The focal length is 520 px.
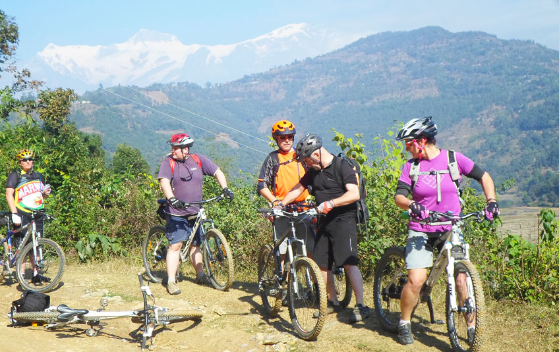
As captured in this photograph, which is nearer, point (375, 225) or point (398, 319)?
point (398, 319)

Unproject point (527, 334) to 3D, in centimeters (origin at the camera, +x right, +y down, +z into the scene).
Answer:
(226, 145, 478)

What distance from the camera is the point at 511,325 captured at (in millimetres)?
5031

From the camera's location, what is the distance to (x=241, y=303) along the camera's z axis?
253 inches

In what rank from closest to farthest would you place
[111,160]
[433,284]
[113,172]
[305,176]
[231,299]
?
[433,284], [305,176], [231,299], [113,172], [111,160]

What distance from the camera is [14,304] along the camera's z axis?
19.0ft

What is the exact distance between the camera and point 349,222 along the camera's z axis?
5.29 metres

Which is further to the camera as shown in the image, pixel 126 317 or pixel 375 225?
pixel 375 225

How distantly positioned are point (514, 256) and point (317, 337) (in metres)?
2.52

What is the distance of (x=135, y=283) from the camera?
7.47m

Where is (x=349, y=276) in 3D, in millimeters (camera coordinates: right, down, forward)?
(711, 1015, 5312)

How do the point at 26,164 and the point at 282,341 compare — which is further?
the point at 26,164

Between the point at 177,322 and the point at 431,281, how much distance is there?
288 cm

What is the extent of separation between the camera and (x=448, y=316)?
4.38 m

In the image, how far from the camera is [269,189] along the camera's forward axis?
6.14 meters

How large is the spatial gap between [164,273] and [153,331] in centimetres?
257

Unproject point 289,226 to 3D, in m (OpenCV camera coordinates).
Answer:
(0.10, 0.54, 5.60)

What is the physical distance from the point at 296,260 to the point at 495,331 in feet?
6.43

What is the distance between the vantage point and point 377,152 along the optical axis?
27.0 ft

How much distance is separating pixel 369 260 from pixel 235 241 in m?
2.42

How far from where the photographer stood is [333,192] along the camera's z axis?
5246mm

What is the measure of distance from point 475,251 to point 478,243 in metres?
0.16

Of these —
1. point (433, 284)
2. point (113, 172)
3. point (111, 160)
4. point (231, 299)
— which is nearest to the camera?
point (433, 284)
